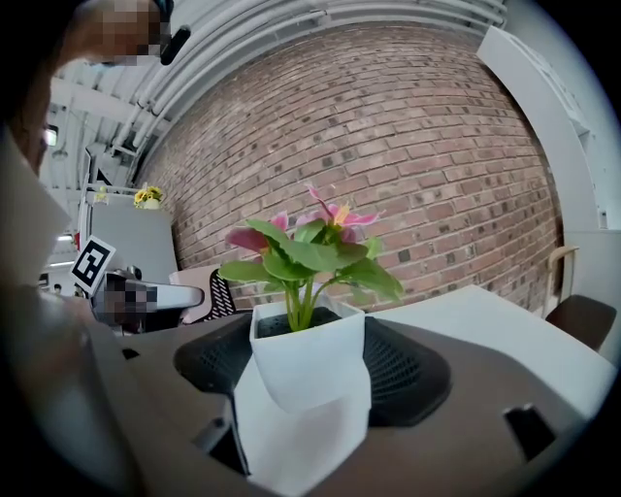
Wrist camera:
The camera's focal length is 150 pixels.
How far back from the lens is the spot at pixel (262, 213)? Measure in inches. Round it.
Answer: 24 in
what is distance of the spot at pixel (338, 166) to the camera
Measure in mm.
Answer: 509 mm
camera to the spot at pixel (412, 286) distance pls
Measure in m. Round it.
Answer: 0.46 m
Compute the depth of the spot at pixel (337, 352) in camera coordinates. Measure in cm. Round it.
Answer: 7 cm
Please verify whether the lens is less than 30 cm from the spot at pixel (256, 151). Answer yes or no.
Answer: No
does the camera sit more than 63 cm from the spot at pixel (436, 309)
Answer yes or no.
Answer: No
